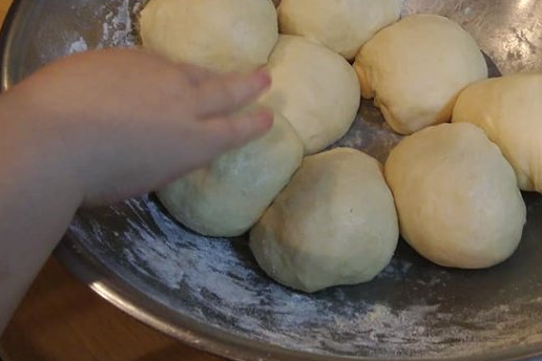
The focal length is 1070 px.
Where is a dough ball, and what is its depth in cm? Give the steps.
Pixel: (328, 224)
Edge pixels: (271, 277), (381, 174)
Span in pixels = √((381 - 271)² + (277 - 174)²) = 151 px
Real span ≈ 7.2 cm
Depth = focal length · real span / span in pixels = 1070 · 7.2 / 151 = 51.0 cm
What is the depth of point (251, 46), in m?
0.56
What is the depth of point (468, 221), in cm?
51.1
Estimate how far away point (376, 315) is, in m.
0.50
